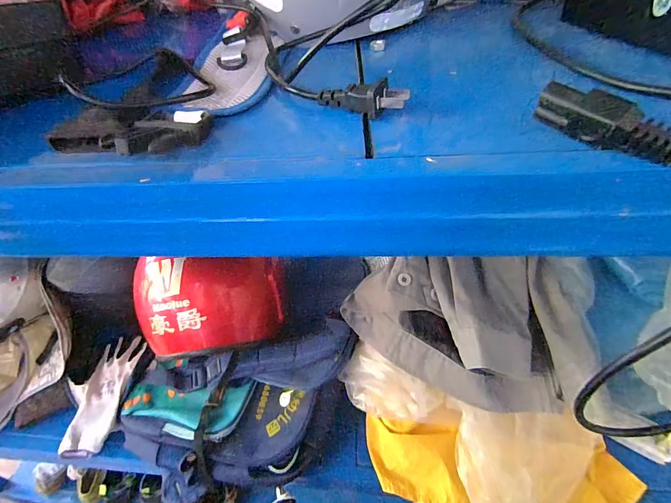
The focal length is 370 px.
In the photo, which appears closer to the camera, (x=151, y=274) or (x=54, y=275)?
(x=151, y=274)

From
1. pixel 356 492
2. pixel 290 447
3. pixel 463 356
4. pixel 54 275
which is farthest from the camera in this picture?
pixel 356 492

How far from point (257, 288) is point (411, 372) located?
0.249 metres

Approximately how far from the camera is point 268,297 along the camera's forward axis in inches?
22.68

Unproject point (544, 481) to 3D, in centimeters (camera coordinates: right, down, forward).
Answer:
(26.4, 29.3, 52.9)

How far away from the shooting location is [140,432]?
57.7cm

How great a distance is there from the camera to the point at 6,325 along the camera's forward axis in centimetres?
63.8

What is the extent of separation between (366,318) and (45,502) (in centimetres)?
102.3

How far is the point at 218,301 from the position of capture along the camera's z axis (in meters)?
0.548

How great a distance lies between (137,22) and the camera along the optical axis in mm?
452

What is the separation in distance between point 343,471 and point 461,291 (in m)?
0.632

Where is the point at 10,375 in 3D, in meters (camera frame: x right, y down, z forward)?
(-0.595, 0.227, 0.639)

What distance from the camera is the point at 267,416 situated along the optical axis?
584 mm

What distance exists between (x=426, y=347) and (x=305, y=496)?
58.5 centimetres

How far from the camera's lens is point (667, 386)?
0.436m

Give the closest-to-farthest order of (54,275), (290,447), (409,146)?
(409,146) < (290,447) < (54,275)

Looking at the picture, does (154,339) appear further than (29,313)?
No

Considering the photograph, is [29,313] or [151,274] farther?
[29,313]

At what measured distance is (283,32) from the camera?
0.346 meters

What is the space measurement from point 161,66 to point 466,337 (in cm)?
45.8

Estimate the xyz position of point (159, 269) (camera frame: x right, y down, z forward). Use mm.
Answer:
(-245, 24, 496)

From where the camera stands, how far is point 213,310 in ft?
1.794

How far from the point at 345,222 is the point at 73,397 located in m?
0.631
